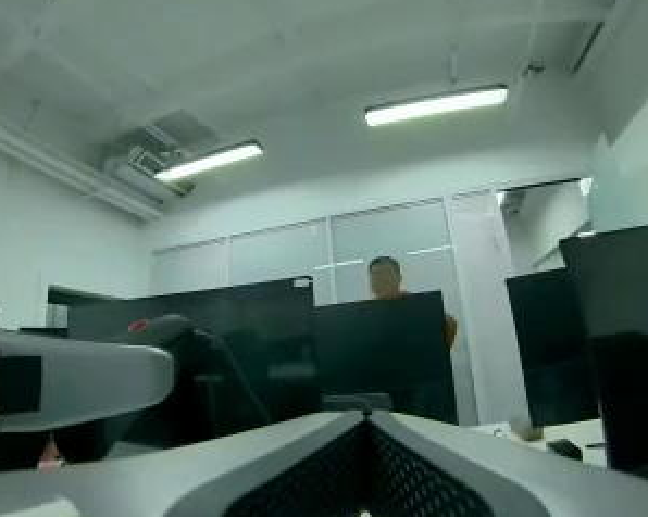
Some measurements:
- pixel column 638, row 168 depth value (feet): 6.2
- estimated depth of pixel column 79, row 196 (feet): 11.0
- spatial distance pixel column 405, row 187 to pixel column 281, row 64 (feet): 5.2
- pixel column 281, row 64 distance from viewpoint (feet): 8.5
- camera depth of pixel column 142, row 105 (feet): 10.1
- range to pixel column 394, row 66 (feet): 9.4
